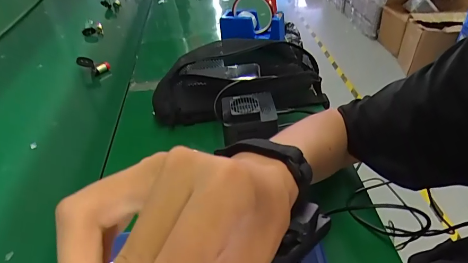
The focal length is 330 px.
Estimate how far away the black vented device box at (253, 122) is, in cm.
49.5
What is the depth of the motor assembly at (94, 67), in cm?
69.8
